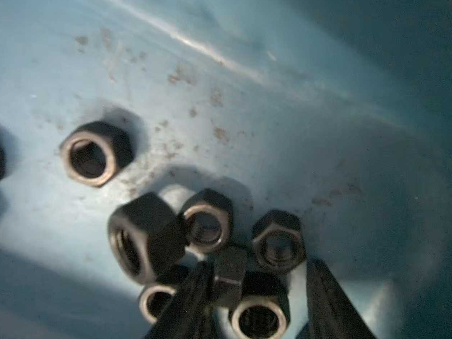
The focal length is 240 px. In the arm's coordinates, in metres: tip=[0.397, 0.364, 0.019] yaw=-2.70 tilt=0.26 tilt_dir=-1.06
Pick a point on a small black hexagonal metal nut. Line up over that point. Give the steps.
Small black hexagonal metal nut: at (146, 234)
Where the gripper would land: (258, 278)
Gap right in the picture ≈ -0.033 m
Gap up in the picture ≈ 0.029 m
Picture right, in the arm's axes = (cos(yaw), sin(yaw)) = (cos(-2.70), sin(-2.70)) = (-0.904, -0.427)
Picture up, in the arm's axes = (-sin(yaw), cos(yaw)) = (0.427, -0.904)
Move = gap right × picture right + gap up × picture up = -0.033 × (-0.904, -0.427) + 0.029 × (0.427, -0.904) = (0.042, -0.012) m
Target = tip + move = (0.397, 0.364) + (0.042, -0.012) = (0.439, 0.352) m
Length of the move = √(0.042² + (-0.012)²) = 0.044 m
Lined up already (within 0.02 m)? 0.044 ≥ 0.02, so no
